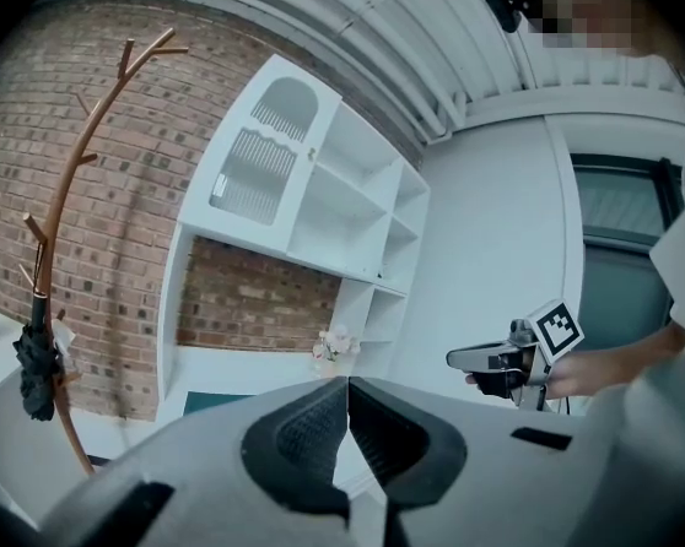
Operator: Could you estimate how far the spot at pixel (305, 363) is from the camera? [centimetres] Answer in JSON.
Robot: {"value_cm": 84.8}
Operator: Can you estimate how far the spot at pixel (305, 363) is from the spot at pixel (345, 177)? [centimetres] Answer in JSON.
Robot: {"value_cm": 97.5}
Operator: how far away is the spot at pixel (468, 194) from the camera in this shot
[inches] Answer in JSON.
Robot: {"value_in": 44.0}
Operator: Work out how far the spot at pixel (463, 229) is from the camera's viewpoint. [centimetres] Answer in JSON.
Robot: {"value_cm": 109.8}
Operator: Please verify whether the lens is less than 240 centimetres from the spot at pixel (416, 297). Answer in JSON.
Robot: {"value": true}
